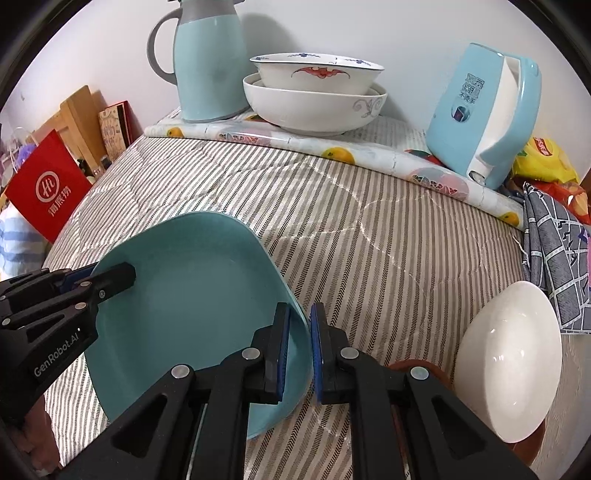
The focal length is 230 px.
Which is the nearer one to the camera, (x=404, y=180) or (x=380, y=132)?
(x=404, y=180)

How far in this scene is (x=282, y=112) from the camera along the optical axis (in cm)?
21.7

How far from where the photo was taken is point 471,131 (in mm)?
191

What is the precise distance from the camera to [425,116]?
31.3cm

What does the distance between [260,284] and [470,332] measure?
0.479 ft

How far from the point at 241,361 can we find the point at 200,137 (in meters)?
0.306

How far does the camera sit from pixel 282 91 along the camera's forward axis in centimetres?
18.9

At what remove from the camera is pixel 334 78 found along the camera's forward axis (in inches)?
7.43

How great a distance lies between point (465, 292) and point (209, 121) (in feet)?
1.346

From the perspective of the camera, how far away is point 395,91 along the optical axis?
0.975 ft

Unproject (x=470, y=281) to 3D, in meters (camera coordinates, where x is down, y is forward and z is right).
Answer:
(0.029, 0.175, 0.165)

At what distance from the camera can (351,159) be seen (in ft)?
0.772

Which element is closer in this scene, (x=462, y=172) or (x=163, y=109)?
(x=462, y=172)

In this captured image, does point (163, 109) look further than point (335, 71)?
Yes

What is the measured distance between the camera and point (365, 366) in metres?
0.068

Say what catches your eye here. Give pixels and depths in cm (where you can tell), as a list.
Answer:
- blue kettle (488, 111)
- checked cloth (558, 251)
- white bowl (510, 362)
- fruit-print mat (296, 142): 24.2 cm
- teal square plate (192, 295): 14.3 cm
- teal thermos jug (207, 63)

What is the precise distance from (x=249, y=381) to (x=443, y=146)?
1.097 feet

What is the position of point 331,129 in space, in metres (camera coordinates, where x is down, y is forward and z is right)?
(-0.141, 0.233, 0.036)
